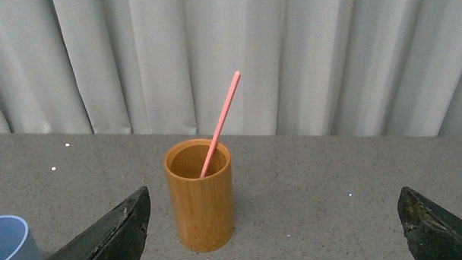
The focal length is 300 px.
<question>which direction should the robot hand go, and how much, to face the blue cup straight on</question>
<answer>Left by 22.8 cm / down by 18.9 cm</answer>
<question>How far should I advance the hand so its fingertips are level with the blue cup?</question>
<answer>11.6 cm</answer>
